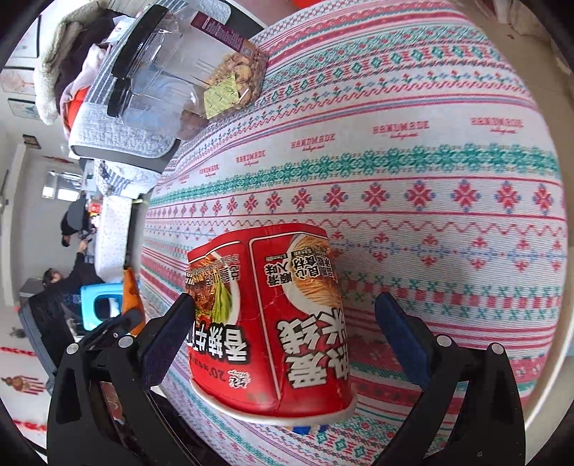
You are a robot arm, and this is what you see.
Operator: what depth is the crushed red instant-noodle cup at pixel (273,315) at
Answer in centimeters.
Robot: 8.3 centimeters, roughly.
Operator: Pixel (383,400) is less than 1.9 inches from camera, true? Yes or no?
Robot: No
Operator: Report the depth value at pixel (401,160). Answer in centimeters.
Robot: Depth: 11.9 centimeters.
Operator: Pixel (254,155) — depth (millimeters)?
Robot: It's 204 millimeters away.
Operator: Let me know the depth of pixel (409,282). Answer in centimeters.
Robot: Looks like 11.0 centimeters.
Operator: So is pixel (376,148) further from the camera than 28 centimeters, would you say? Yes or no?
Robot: No
